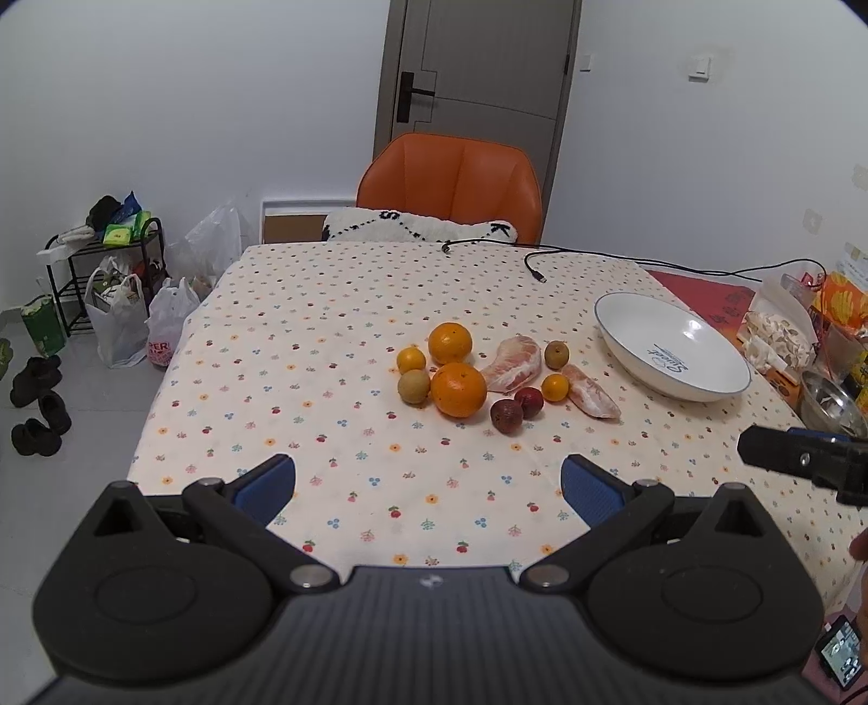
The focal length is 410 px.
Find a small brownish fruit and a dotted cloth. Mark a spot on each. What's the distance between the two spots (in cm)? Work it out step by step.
Small brownish fruit: pixel (508, 417), depth ≈ 29.3 cm
Dotted cloth: pixel (285, 363), depth ≈ 33.9 cm
Offset across the image ≈ 18.9 cm
Depth offset = 33.9 - 29.3 = 4.6 cm
Total distance = √(offset across the image² + depth offset²) = √(18.9² + 4.6²) = 19.5 cm
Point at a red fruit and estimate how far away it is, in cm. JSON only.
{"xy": [531, 400], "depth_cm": 31.0}
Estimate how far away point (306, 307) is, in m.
0.43
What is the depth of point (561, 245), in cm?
178.6
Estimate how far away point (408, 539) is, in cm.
21.9
